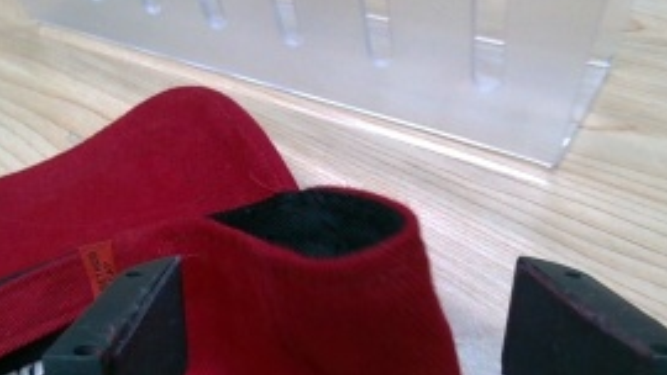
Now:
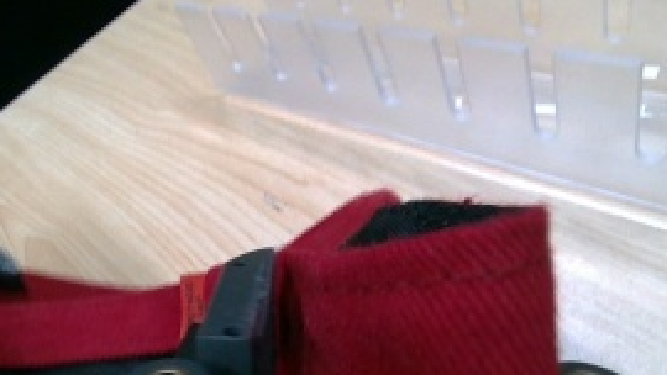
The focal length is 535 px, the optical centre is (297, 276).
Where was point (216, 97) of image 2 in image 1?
[27, 28]
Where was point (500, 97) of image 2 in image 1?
[331, 14]
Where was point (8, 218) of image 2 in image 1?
out of view
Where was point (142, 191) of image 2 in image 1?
out of view
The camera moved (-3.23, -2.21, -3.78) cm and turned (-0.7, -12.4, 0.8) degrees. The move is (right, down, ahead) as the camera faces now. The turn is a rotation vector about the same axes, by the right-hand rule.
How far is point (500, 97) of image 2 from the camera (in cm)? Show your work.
In image 1: (331, 14)
Lens distortion: small
Without the rotation = (331, 14) rotated by (0.7, 12.4, -0.8) degrees = (447, -6)
Parallax in y = -6 − 97 = -103 px
Pixels from centre = -6 − 276 = -282 px
Depth = (focal length × move down − pixels from centre × move ahead) ÷ parallax = (535 × (-2.21) − (-282) × (-3.78)) ÷ (-103) = (-1182.35 − 1065.96) ÷ (-103) = -2248.31 ÷ (-103) = 21.8 cm
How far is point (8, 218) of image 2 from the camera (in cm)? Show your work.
In image 1: out of view, so can't triangulate
Estimated depth ≈ 36.9 cm
